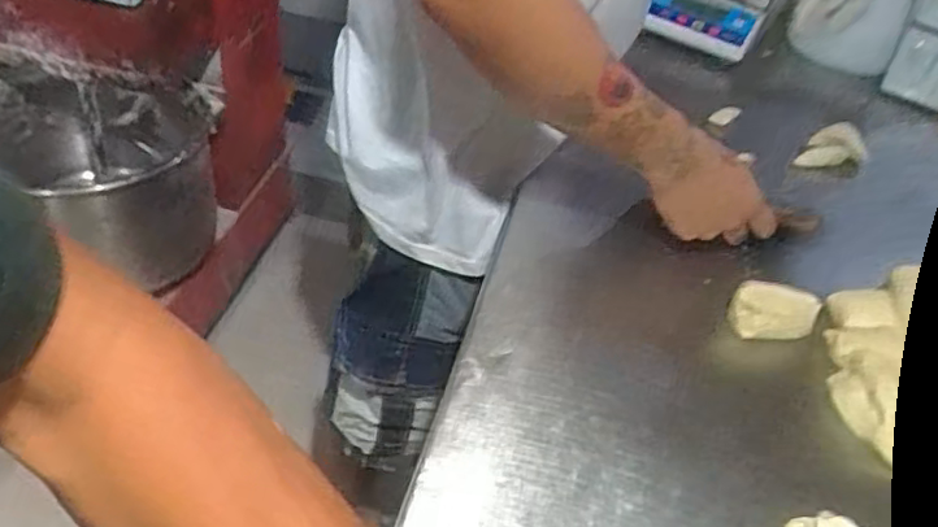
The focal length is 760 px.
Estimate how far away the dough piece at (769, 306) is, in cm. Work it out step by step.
Edge pixels: (727, 309), (819, 312)
Real size ≈ 7.8 cm
Size in the image = √((819 − 727)² + (312 − 309)²) = 92 px
Depth = focal length × real size / size in the image = 760 × 7.8 / 92 = 64.4 cm
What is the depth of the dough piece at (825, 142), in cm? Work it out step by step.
Edge pixels: (792, 161), (868, 155)
Real size ≈ 8.8 cm
Size in the image = √((868 − 792)² + (161 − 155)²) = 76 px
Depth = focal length × real size / size in the image = 760 × 8.8 / 76 = 88.0 cm
